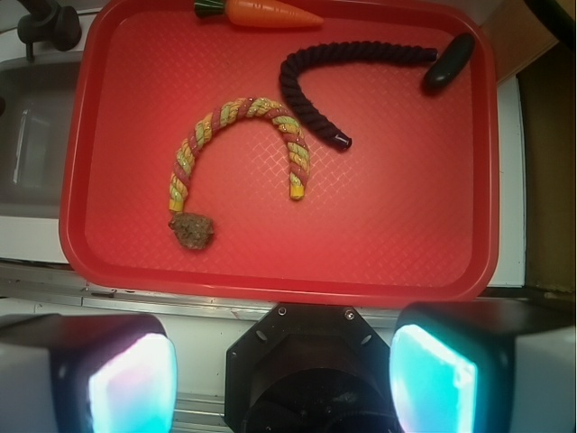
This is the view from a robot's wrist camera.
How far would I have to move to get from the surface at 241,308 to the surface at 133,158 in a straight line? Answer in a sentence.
The actual distance between the surface at 241,308 and the surface at 133,158 is close to 17.9 centimeters.
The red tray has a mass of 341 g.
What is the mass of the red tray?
341 g
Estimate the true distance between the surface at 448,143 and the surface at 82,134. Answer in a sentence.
The distance of the surface at 448,143 from the surface at 82,134 is about 35.7 centimeters.
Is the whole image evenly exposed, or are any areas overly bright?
The exposure is uneven, as the tips of the gripper fingers at the bottom are overly bright.
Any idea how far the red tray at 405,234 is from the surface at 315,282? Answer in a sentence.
The distance separating the red tray at 405,234 and the surface at 315,282 is roughly 9.4 centimeters.
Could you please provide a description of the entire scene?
A red tray with rounded corners holds a multicoloured twisted rope, a dark twisted rope, an orange carrot-like object, a dark oval object and a small brown lump. A grey basin resembling a sink, with a dark fixture above it, is partly visible at the left. Black gripper parts with brightly glowing tips appear along the bottom edge.
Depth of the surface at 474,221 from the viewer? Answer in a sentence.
The estimated depth of the surface at 474,221 from the camera is 27.4 centimeters.
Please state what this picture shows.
The picture shows a top-down view of a red tray holding two curved pieces of rope, a carrot-like object and a few other small items, with a robot gripper at the bottom edge.
